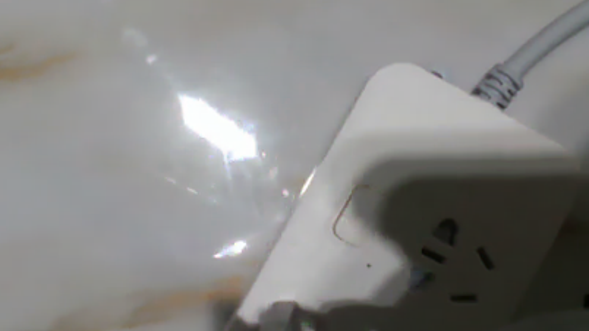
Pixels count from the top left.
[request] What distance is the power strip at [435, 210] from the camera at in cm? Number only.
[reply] 19.6
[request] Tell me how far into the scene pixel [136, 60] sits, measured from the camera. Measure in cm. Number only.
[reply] 22.3
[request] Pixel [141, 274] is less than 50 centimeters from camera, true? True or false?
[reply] True
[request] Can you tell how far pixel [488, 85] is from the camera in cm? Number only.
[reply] 21.4
